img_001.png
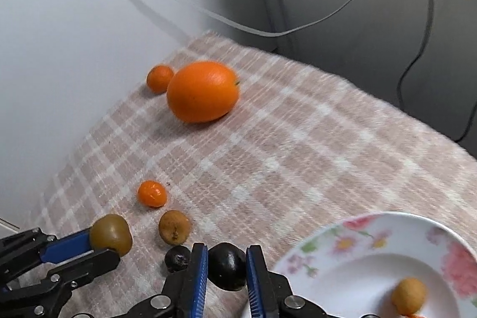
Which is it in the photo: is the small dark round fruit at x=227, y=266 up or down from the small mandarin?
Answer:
down
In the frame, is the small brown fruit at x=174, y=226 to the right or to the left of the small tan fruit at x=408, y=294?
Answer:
left
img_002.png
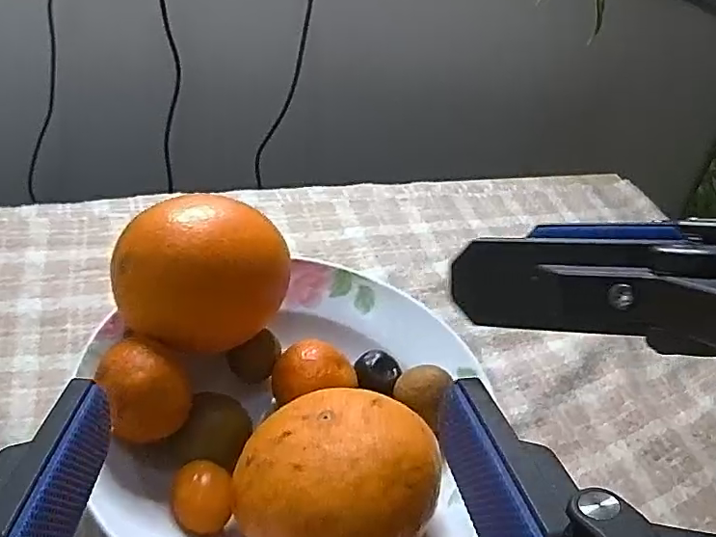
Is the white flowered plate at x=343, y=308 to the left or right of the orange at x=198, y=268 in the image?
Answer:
right
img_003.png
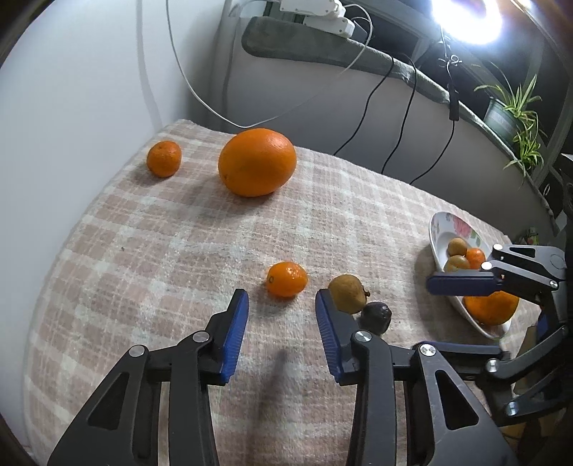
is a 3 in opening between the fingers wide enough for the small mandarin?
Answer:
yep
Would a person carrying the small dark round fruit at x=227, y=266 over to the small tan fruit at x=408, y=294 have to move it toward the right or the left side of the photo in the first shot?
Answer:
right
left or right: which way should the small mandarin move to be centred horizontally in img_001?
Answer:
right
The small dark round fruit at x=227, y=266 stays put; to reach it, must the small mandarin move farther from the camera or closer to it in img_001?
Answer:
closer
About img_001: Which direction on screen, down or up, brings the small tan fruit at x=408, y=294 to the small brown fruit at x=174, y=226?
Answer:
up
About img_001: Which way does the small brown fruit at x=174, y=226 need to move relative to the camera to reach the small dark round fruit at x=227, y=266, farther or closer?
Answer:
closer
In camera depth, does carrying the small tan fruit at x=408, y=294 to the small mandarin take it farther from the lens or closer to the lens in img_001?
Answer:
farther
